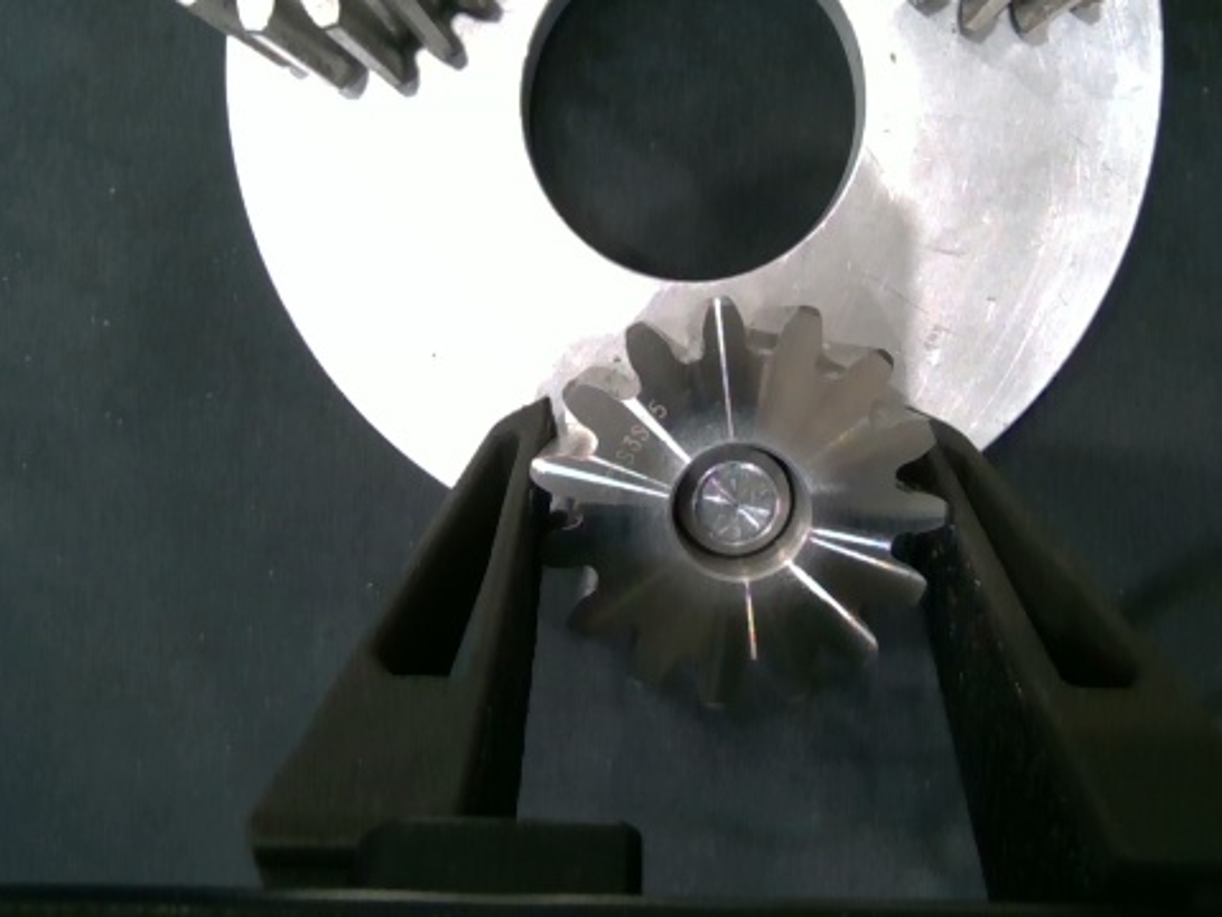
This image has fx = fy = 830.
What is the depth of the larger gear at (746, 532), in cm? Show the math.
Physical size: about 4.6 cm
Opposite edges: (706, 308), (772, 677)
Apparent size = sqrt((772 - 706)^2 + (677 - 308)^2) = 375 px
Distance = focal length * physical size / apparent size = 830 * 4.6 / 375 = 10.2 cm
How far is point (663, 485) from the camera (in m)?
0.100
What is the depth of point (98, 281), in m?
0.133
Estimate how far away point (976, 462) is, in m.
0.107
